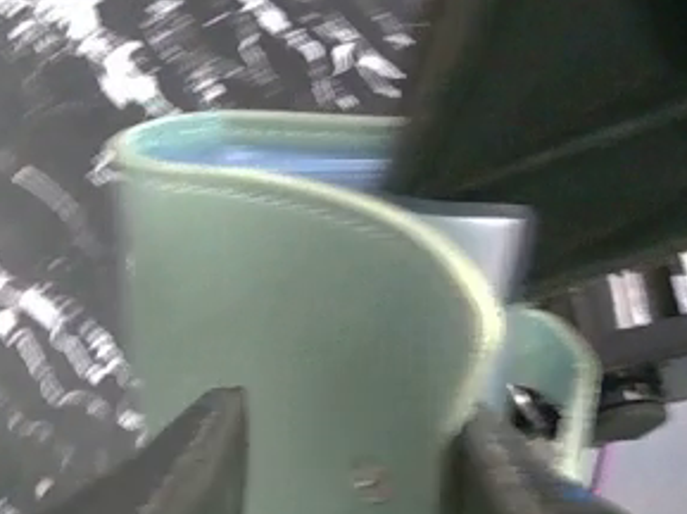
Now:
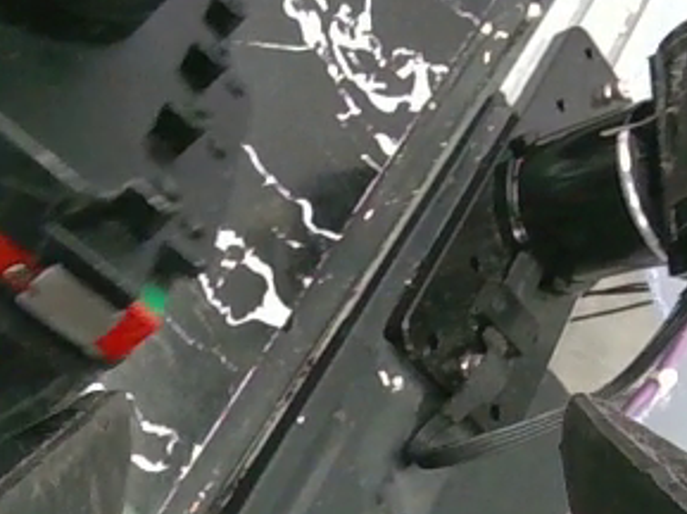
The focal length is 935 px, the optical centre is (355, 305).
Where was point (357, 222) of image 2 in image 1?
hidden
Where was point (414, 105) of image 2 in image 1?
hidden
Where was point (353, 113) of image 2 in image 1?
hidden
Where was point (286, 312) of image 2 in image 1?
hidden
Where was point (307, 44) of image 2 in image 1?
hidden
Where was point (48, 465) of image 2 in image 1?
on the gripper
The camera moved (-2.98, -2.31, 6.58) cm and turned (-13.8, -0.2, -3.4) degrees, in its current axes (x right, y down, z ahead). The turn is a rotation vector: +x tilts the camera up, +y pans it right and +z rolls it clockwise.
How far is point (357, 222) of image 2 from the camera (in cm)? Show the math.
Match in image 1: hidden, so can't triangulate
Depth by eye: about 32.9 cm
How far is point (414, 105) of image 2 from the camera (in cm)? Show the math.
Match in image 1: hidden, so can't triangulate
Depth by eye: about 35.6 cm
